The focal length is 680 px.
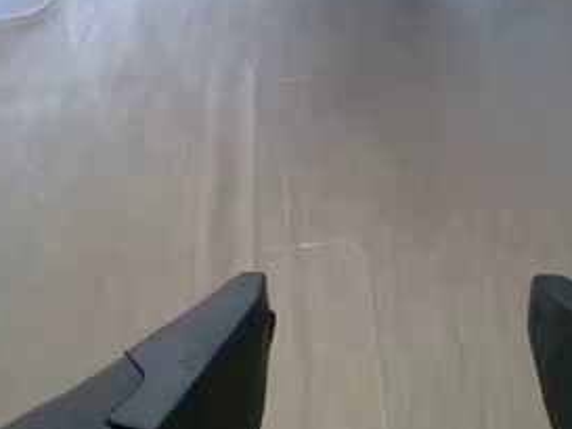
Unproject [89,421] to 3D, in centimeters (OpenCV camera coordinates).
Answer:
(-1.8, 1.9, 6.4)

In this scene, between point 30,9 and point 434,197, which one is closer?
point 434,197

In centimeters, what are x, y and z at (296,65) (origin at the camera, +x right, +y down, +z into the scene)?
(0.6, -8.6, 38.9)

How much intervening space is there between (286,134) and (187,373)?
0.294 meters

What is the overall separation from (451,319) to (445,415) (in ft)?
0.134

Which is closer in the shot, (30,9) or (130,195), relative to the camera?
(130,195)

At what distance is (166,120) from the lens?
1.261 feet

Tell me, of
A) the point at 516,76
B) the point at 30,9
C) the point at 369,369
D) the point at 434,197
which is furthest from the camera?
the point at 30,9

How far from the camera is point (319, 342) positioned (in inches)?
11.39

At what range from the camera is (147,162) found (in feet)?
1.210

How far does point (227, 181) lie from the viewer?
0.350 m

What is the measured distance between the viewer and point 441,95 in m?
0.356

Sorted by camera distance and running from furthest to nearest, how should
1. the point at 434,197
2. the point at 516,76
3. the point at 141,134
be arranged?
the point at 141,134, the point at 516,76, the point at 434,197

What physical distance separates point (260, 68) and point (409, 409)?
0.708 ft

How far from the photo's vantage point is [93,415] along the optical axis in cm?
6.4

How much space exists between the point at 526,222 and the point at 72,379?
213 mm

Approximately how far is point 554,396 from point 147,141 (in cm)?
31.2

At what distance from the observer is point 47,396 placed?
300 mm

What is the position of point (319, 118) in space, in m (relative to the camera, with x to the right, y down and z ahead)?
(0.018, -0.052, 0.363)

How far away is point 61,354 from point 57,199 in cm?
9.2

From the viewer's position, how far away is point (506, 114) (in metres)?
0.340

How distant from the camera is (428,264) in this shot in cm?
30.0

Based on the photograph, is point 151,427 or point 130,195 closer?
point 151,427
